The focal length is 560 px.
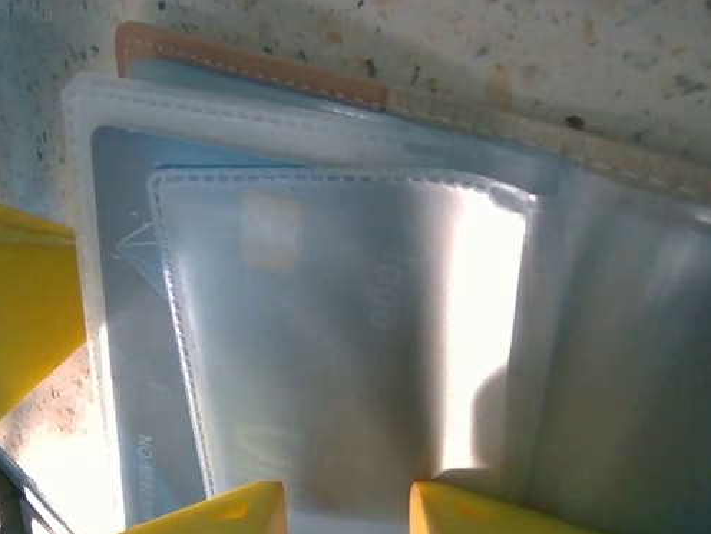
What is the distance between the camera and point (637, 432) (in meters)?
0.067

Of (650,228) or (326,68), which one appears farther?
(326,68)

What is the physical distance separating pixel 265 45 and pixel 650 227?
2.47 inches

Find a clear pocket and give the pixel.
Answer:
(455, 310)

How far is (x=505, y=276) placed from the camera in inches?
2.76

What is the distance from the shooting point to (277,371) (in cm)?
9.4

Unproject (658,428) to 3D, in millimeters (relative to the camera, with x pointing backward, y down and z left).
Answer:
(-66, 19, -36)

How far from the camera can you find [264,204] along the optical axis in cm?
8.5

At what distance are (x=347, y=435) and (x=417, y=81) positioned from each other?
0.182 feet

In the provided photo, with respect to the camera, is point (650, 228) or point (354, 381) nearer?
point (650, 228)

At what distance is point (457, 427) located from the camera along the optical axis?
0.263 feet

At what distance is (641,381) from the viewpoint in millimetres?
66

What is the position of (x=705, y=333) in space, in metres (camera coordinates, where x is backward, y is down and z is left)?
(-0.061, 0.007, -0.038)

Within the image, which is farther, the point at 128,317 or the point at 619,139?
the point at 128,317

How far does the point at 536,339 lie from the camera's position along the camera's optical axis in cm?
7.1

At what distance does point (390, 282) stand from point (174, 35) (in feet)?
0.207

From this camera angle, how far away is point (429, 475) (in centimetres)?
8.6

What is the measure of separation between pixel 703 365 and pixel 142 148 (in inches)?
3.33
